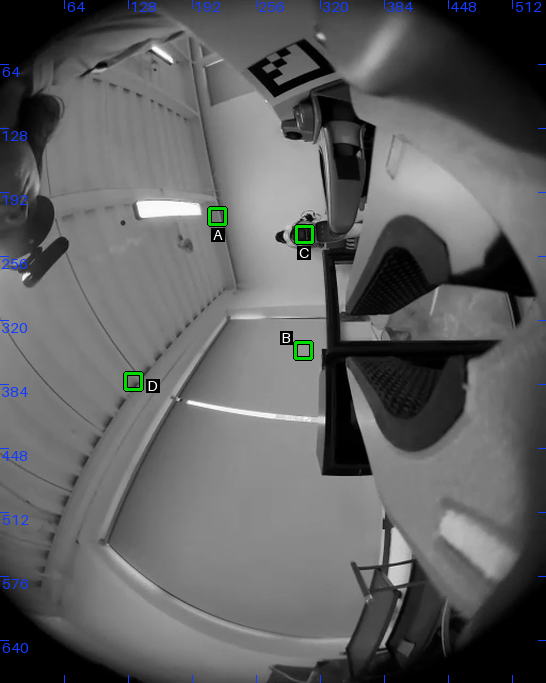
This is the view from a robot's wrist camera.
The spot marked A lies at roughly 2.58 m from the camera.
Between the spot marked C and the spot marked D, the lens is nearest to the spot marked D.
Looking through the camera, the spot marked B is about 2.05 m away.
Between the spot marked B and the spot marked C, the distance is 1.80 m.
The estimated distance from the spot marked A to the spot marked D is 3.08 m.
